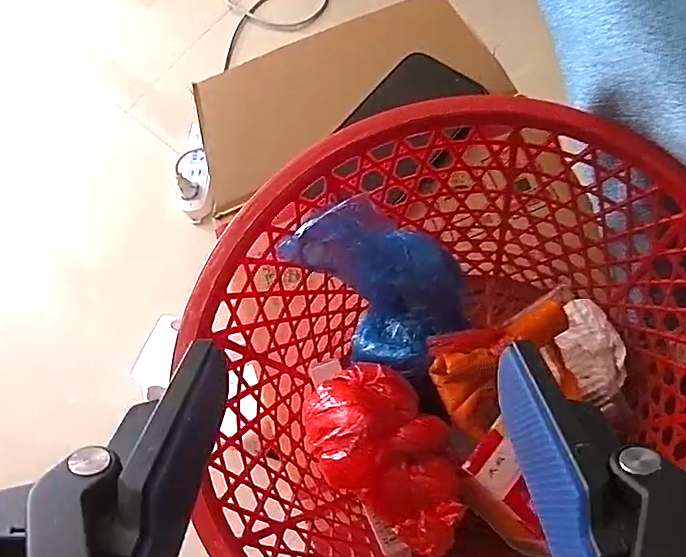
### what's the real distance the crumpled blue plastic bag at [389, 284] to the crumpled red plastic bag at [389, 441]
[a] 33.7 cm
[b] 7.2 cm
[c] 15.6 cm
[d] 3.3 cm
b

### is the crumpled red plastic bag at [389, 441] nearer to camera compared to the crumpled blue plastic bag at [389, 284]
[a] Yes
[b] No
a

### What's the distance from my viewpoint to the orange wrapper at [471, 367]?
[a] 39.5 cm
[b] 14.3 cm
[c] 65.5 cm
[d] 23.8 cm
d

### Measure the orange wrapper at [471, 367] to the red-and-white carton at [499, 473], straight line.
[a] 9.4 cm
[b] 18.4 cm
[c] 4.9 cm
c

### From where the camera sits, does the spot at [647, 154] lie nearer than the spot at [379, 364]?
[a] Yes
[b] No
a

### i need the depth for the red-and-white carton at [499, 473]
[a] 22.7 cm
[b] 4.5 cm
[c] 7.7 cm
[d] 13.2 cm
a

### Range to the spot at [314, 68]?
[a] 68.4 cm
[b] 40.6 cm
b

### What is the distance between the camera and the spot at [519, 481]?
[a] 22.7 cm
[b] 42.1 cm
a

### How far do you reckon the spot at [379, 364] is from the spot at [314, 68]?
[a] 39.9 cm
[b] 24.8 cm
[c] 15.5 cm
b

